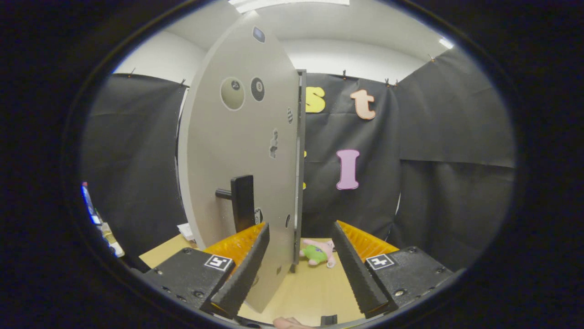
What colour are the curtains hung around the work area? Black
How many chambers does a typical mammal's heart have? Four
Give the depth of the spot at pixel [319, 253] relative to the camera. Use centimeters. Just the number. 55.5
Estimate depth: pixel [372, 222]. Use centimeters. Just the number. 93.0
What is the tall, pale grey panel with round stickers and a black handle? A door
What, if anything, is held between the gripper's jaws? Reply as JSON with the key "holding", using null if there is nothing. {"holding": null}
what depth is pixel [378, 202] at
Use centimeters. Just the number. 90.9
